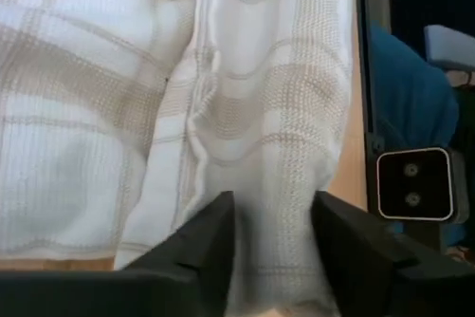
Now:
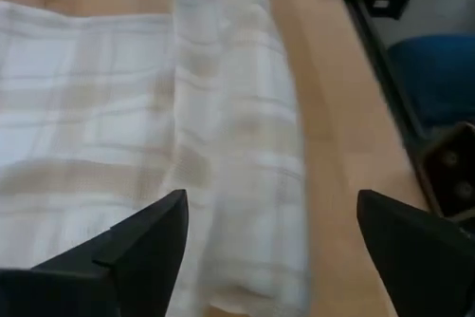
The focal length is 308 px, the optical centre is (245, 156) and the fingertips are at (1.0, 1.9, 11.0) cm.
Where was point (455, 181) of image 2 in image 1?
[408, 191]
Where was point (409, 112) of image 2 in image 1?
[372, 108]
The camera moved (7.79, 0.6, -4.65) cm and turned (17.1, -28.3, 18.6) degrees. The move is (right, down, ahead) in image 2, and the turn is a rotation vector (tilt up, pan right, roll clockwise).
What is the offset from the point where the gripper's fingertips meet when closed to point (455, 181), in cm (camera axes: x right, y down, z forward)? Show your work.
Same point in image 1: (408, 191)
Lens distortion: small
With the camera's turn undone = (408, 191) rotated by (-17.1, 28.3, -18.6) degrees = (760, 212)
Disparity in x = 760 - 455 = 305 px
Pixels from centre = 760 - 245 = 515 px
Depth = (focal length × move right - pixels from centre × move ahead) / disparity = (308 × 7.79 - 515 × (-4.65)) / 305 = (2399.32 - (-2394.75)) / 305 = 4794.07 / 305 = 15.7 cm
Right of the camera = (x - centre x) × depth / focal length = (455 - 245) × 15.7 / 308 = 10.7 cm
Down from the camera = (y - centre y) × depth / focal length = (181 - 156) × 15.7 / 308 = 1.3 cm
Offset = (right, down, depth) - fingertips = (10.7, 1.3, 15.7) - (1.0, 1.9, 11.0) = (9.7, -0.6, 4.7) cm
Is that point where the fingertips would close? no
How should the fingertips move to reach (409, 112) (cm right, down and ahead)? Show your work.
Same point in image 1: (372, 108)
Lens distortion: small
With the camera's turn undone = (372, 108) rotated by (-17.1, 28.3, -18.6) degrees = (590, 116)
Disparity in x = 590 - 409 = 181 px
Pixels from centre = 590 - 245 = 345 px
Depth = (focal length × move right - pixels from centre × move ahead) / disparity = (308 × 7.79 - 345 × (-4.65)) / 181 = (2399.32 - (-1604.25)) / 181 = 4003.57 / 181 = 22.1 cm
Right of the camera = (x - centre x) × depth / focal length = (409 - 245) × 22.1 / 308 = 11.8 cm
Down from the camera = (y - centre y) × depth / focal length = (112 - 156) × 22.1 / 308 = -3.2 cm
Offset = (right, down, depth) - fingertips = (11.8, -3.2, 22.1) - (1.0, 1.9, 11.0) = (10.8, -5.1, 11.1) cm
Is that point where the fingertips would close? no
